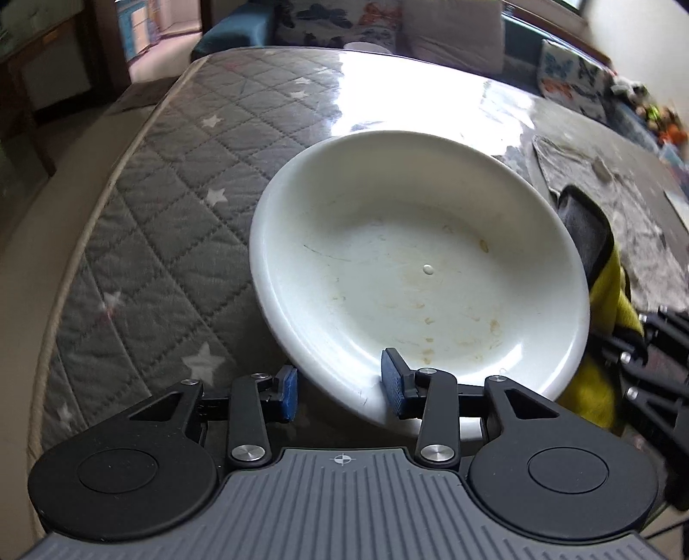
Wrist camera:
Seen from the camera, the wide white bowl at pixel [414, 267] lies at a depth of 0.20 metres.
Of pixel [262, 386] and pixel [582, 324], the more remote from the camera is pixel [582, 324].
The distance from the camera to the cloth at pixel [603, 302] is 0.16 metres.
From the lens, pixel [79, 276] is about 0.18 metres away.
The estimated depth of pixel [273, 402] from the camera is 0.09 metres.
